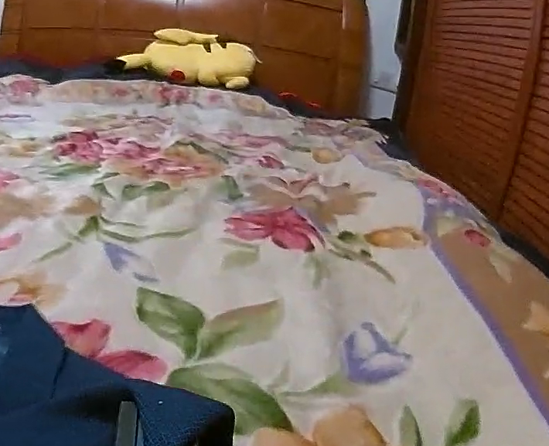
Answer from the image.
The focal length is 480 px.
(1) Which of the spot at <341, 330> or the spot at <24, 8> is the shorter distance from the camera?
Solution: the spot at <341, 330>
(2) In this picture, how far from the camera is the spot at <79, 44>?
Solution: 5 ft
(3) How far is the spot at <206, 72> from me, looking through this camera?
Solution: 5 ft
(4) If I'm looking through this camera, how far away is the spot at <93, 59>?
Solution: 5 ft
